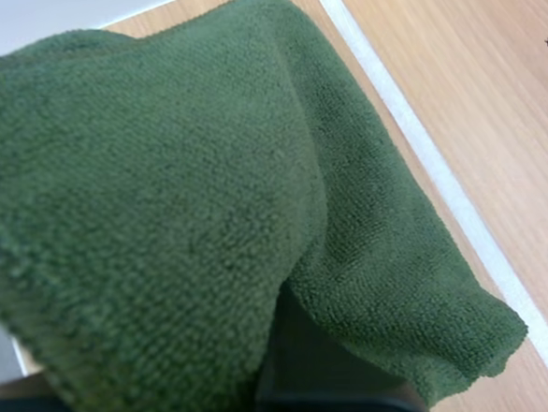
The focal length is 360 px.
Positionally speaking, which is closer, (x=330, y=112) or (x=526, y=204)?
(x=330, y=112)

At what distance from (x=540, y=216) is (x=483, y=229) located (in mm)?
32

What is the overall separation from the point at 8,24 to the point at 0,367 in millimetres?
163

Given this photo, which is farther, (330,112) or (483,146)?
(483,146)

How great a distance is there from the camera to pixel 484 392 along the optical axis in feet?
0.550

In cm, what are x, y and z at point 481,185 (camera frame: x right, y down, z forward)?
(10.9, -1.1, 18.8)

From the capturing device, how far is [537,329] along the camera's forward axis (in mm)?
174

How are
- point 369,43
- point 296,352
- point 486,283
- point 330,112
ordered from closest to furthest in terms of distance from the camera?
point 296,352, point 330,112, point 486,283, point 369,43

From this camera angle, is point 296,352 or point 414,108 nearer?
point 296,352

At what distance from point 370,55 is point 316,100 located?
7.7cm

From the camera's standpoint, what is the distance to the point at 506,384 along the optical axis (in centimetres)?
16.9

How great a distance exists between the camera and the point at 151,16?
0.203 meters

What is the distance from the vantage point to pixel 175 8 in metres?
0.205

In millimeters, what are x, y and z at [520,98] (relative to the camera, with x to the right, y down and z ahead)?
(139, -60, 198)

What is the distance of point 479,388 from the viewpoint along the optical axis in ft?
0.552

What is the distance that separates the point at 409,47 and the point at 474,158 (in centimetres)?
7.3

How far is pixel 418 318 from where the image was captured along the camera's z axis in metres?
0.123

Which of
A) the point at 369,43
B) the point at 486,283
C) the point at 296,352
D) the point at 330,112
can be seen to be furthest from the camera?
the point at 369,43

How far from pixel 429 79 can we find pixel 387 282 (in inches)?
5.13

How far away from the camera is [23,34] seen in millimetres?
184

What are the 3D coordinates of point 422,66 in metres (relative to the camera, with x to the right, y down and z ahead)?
(0.084, -0.079, 0.201)

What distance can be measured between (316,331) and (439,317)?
65 mm

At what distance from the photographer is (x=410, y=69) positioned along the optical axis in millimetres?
200
